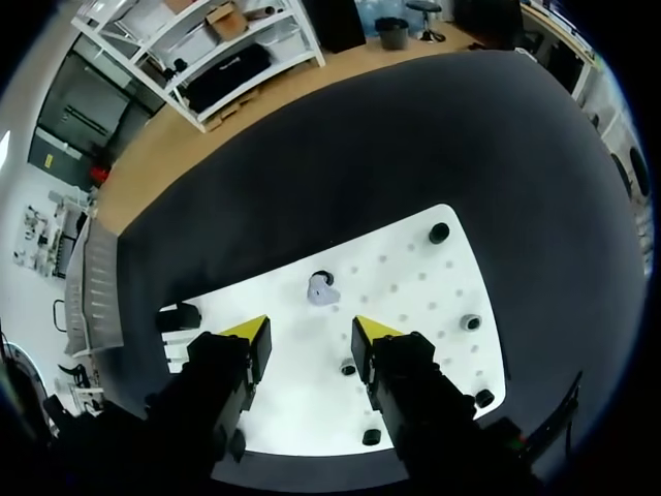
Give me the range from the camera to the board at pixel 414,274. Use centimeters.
12.9 cm
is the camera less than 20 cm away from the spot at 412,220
yes
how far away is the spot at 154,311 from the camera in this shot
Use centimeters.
21.0 cm
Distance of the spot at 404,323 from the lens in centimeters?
12.3 cm
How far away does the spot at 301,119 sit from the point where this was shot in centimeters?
20.3 cm
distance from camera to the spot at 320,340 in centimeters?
13.7 cm
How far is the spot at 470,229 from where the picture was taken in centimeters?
12.7 cm
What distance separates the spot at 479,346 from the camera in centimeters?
10.1 cm
